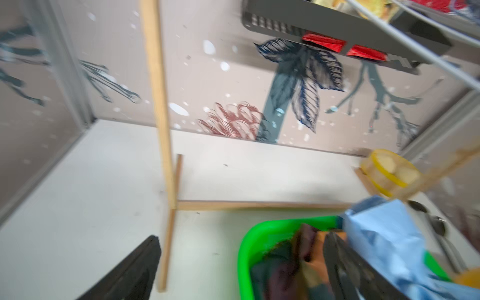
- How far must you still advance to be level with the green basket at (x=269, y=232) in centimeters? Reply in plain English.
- 13.7 cm in the pointing direction.
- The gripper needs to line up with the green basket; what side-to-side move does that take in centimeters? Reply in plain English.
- For the green basket: 5.3 cm to the right.
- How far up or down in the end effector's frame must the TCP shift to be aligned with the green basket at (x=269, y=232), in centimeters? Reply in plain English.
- Move 17.1 cm down.
